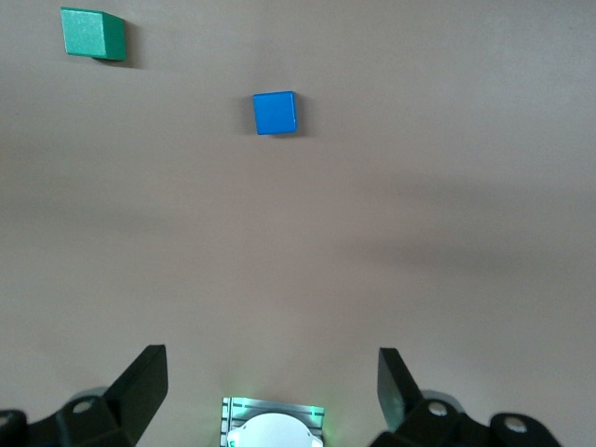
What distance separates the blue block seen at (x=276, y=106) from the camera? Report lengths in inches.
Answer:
17.5 in
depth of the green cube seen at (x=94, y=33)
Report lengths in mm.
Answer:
418 mm
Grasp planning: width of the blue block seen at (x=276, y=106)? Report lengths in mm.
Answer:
50 mm
